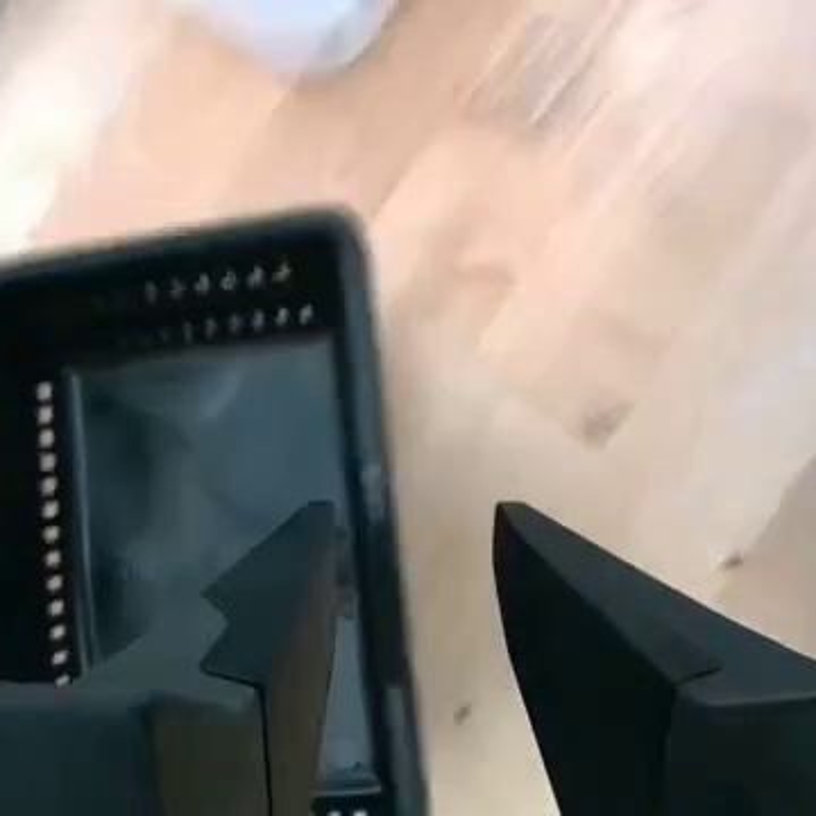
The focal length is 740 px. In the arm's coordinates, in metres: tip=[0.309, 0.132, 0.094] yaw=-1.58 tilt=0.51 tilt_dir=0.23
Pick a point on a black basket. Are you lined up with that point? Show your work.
Black basket: at (141, 377)
Where the gripper would land: (437, 534)
Offset right in the image ≈ -0.087 m
Offset up in the image ≈ 0.047 m
Image right, in the arm's axes = (cos(yaw), sin(yaw)) = (cos(-1.58), sin(-1.58)) = (-0.009, -1.000)
Image up, in the arm's axes = (-sin(yaw), cos(yaw)) = (1.000, -0.009)
Move = offset right · image right + offset up · image up = -0.087 · (-0.009, -1.000) + 0.047 · (1.000, -0.009) = (0.048, 0.087) m
New position = tip + move = (0.309, 0.132) + (0.048, 0.087) = (0.357, 0.219) m
Distance to move = √(0.048² + 0.087²) = 0.099 m
Lined up (within 0.02 m)? 0.099 ≥ 0.02, so no
